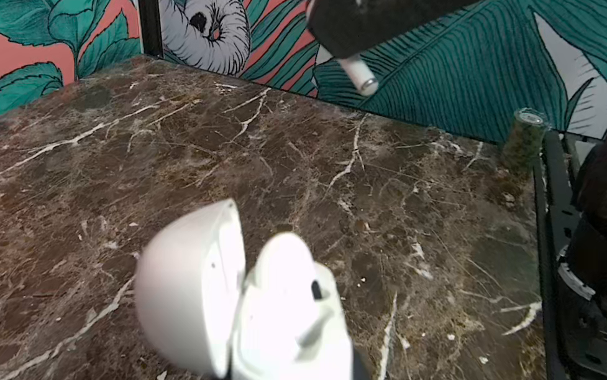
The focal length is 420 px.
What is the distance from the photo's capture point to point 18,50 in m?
0.63

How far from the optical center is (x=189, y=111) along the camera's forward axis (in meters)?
0.63

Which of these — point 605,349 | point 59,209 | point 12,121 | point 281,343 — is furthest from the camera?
point 12,121

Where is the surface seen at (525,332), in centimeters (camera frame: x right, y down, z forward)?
(18.4, 10.7, 37.1)

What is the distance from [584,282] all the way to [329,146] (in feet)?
1.02

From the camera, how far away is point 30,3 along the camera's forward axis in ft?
2.05

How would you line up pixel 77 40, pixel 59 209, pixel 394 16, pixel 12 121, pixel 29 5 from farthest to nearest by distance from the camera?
pixel 77 40
pixel 29 5
pixel 12 121
pixel 59 209
pixel 394 16

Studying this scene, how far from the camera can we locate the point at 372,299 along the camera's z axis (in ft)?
1.26

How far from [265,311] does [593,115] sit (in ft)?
2.27

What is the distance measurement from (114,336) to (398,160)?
0.38 m

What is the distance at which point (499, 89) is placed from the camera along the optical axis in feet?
2.12

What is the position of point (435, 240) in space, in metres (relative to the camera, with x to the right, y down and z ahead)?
(0.135, 0.045, 0.446)

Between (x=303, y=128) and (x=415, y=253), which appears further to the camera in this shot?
(x=303, y=128)

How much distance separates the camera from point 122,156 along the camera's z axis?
52.7cm

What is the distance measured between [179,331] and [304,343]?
2.2 cm

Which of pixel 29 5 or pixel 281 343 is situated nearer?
pixel 281 343

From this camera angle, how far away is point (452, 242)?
0.45 metres

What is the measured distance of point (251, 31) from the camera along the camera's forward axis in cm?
76.9

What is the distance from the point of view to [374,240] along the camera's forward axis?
1.444 ft

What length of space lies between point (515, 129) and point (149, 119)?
19.75 inches

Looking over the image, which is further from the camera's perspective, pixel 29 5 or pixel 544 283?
pixel 29 5

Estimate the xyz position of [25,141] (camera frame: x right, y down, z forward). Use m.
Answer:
(-0.366, -0.061, 0.535)
